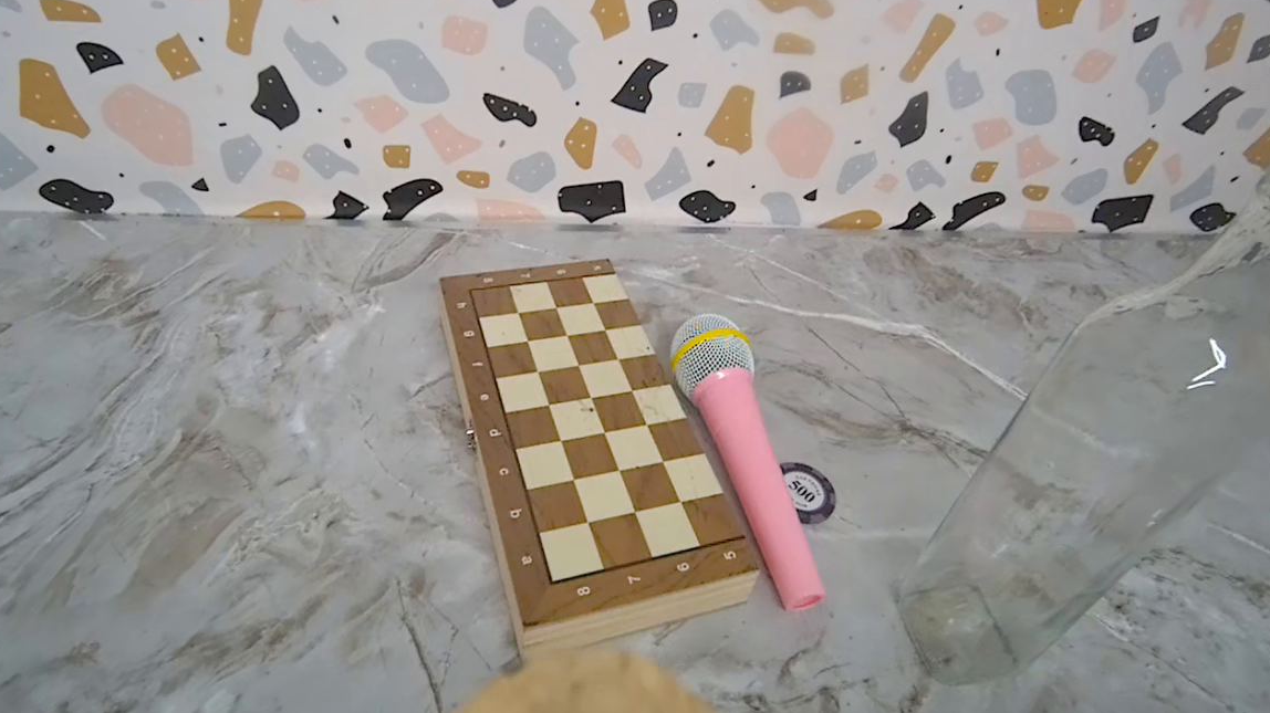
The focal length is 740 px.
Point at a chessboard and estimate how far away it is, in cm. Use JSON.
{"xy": [623, 545], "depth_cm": 36.7}
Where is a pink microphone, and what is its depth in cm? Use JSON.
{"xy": [711, 352], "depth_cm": 44.4}
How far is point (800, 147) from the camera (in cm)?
61.1
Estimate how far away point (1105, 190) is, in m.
0.674
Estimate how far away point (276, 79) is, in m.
0.529
